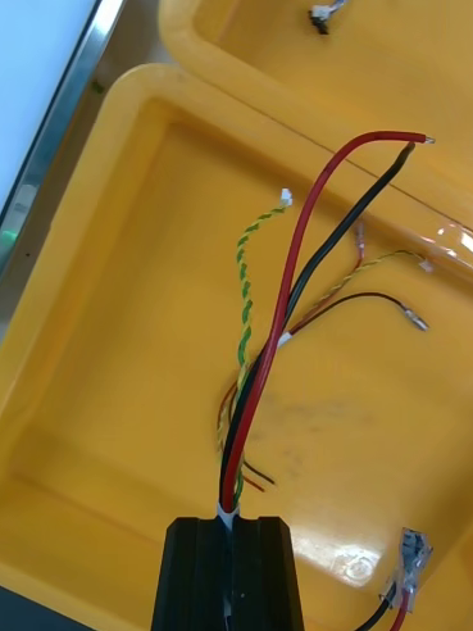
Input: distance from camera to the point at (58, 153) in cm?
Output: 27.1 cm
Input: Is the point at (271, 95) nearer the camera than the point at (30, 201) is?
Output: yes
Input: Estimate the distance between the camera and the point at (45, 113). Give it in cm.
Output: 28.8 cm
Input: Does the point at (142, 13) or the point at (80, 402) sit farther from the camera?
Output: the point at (80, 402)
Input: From the camera, how far is the point at (116, 185) in cm?
Output: 25.4 cm
